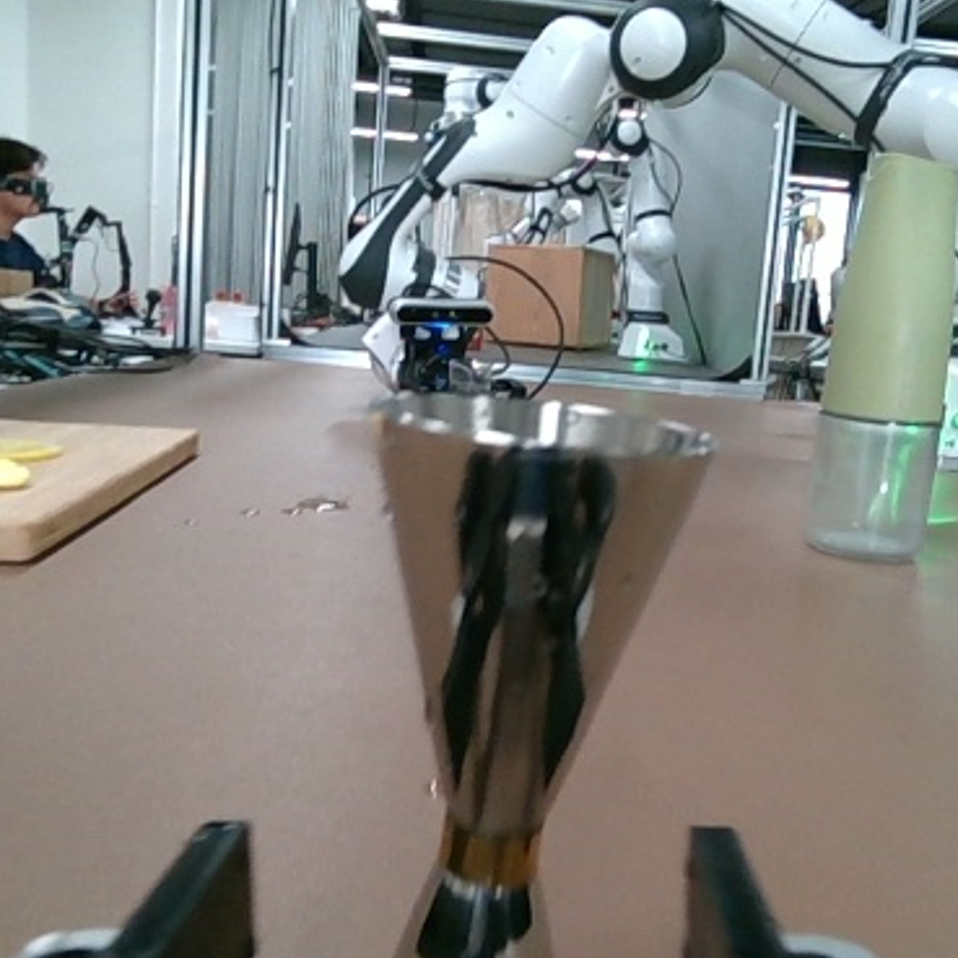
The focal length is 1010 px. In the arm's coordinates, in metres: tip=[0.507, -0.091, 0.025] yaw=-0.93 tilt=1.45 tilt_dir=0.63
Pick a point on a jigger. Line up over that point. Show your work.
Jigger: pixel (530, 632)
Going straight down, the gripper lands at: (470, 864)
Gap right in the image ≈ 0.006 m
Gap up in the image ≈ -0.027 m, after correcting for the viewing angle (in raw pixels, the point is above the landing spot)
Image right, in the arm's axes = (cos(yaw), sin(yaw)) = (cos(-0.93), sin(-0.93)) = (0.598, -0.802)
Image up, in the arm's axes = (-sin(yaw), cos(yaw)) = (0.802, 0.598)
Move = gap right × image right + gap up × image up = 0.006 × (0.598, -0.802) + (-0.027) × (0.802, 0.598) = (-0.018, -0.021) m
Target = tip + move = (0.507, -0.091) + (-0.018, -0.021) = (0.489, -0.112) m
Length of the move = √((-0.018)² + (-0.021)²) = 0.028 m
Lined up already (within 0.02 m)? 0.028 ≥ 0.02, so no
